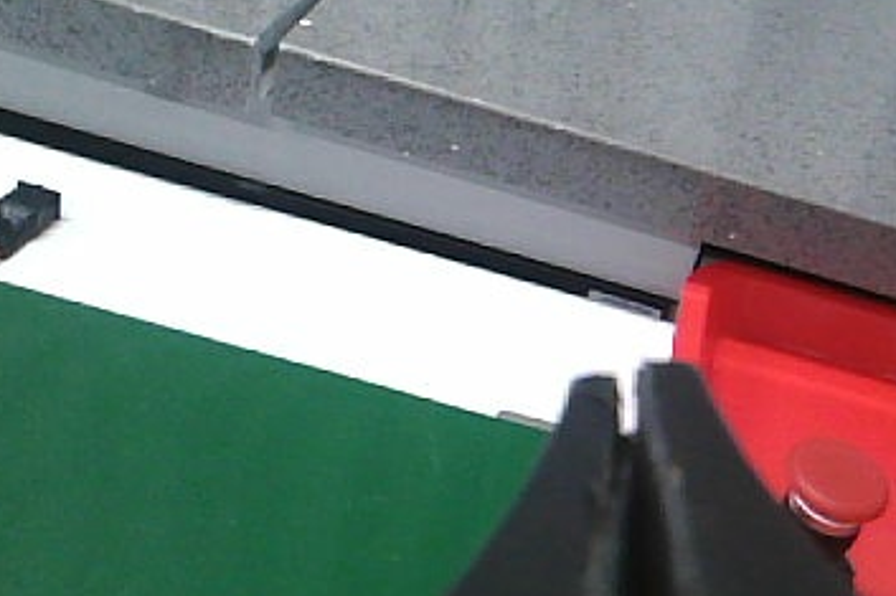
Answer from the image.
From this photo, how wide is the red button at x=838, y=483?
3.5 cm
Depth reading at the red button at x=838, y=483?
43.5 cm
